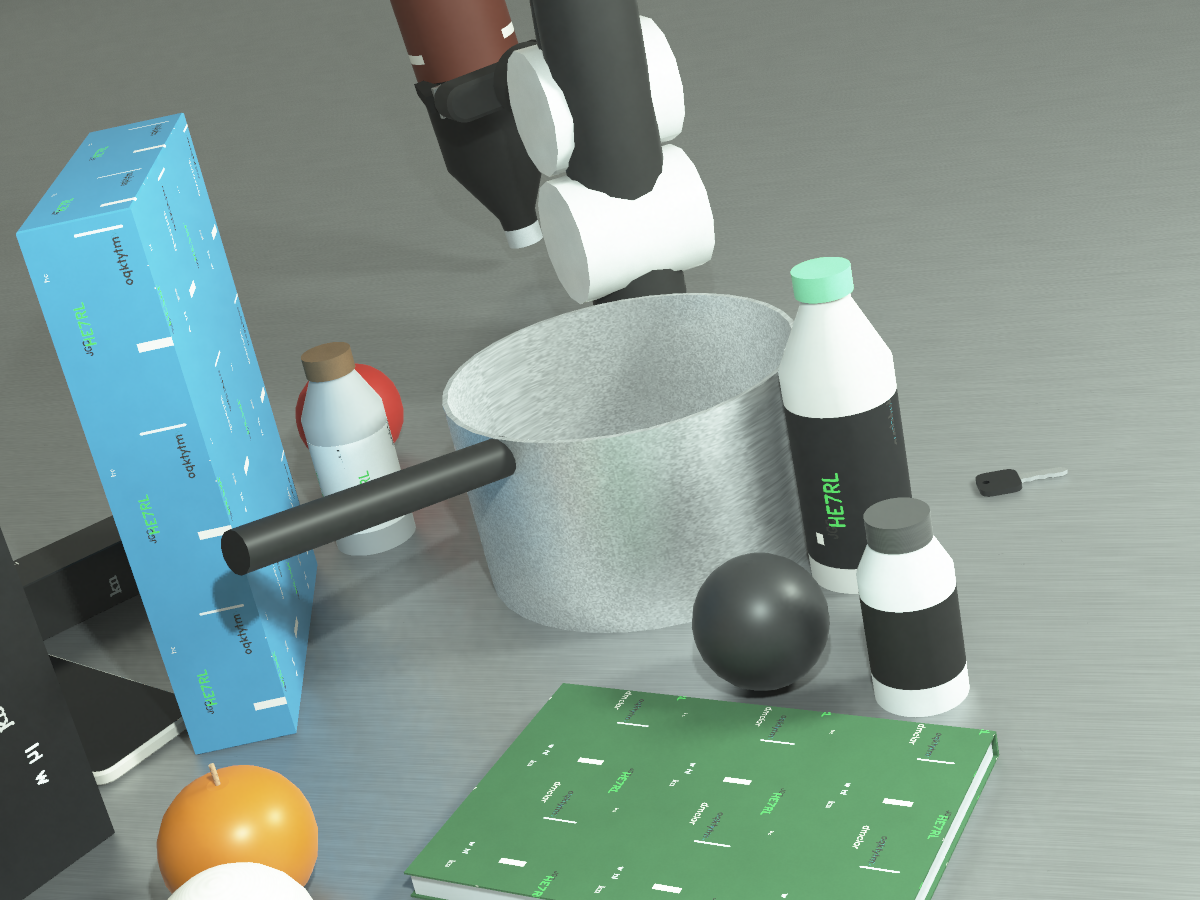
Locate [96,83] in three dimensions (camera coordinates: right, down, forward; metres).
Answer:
(-0.782, -0.569, 2.788)

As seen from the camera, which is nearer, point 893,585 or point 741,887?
point 741,887

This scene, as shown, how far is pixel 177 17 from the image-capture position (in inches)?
127.72

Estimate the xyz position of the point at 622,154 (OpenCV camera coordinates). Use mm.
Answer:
(15, -195, 1182)

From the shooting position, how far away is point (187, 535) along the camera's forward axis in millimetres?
876

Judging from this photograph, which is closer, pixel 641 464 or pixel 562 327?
pixel 641 464

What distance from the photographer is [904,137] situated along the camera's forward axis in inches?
66.04

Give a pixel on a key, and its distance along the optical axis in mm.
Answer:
(1011, 480), 1016 mm

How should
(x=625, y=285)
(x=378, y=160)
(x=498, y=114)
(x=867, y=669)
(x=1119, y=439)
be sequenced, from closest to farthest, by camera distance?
(x=867, y=669)
(x=1119, y=439)
(x=625, y=285)
(x=498, y=114)
(x=378, y=160)

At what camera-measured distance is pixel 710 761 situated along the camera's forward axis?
80.9 centimetres

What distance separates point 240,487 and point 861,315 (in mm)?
327

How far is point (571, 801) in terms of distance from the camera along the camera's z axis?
80.2 cm

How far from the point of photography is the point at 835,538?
0.93 metres

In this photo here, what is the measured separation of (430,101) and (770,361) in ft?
1.46

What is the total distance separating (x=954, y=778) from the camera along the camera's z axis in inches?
30.04

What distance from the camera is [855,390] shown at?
89.5cm

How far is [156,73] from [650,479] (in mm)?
2070

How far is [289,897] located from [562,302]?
805 millimetres

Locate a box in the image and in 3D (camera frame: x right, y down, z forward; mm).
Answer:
[175,420], at (-201, -14, 852)
